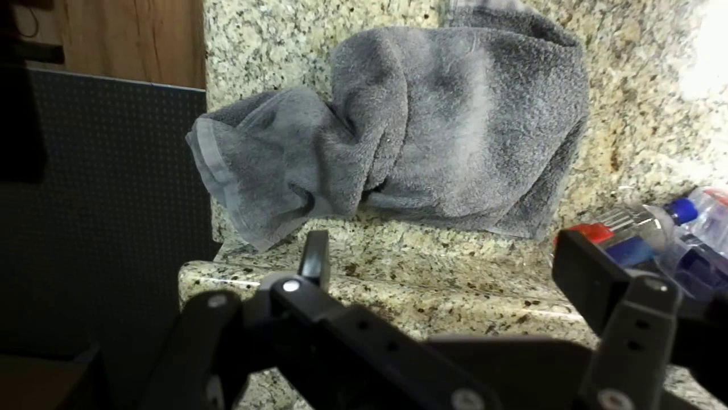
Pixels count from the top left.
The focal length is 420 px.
Checking: how far is the spot at (658, 327) from my camera right now? A rough figure will do.
Depth: 91 mm.
Checking: how far is the spot at (102, 250) from my camera right now? A rough figure will do.
Depth: 1600 mm.
Checking: how far is the grey cloth at (443, 125) from my camera right now? A rough figure will do.
Depth: 398 mm.
Checking: how far is the spot at (342, 142) from my camera right now? A rough figure will do.
Depth: 367 mm.
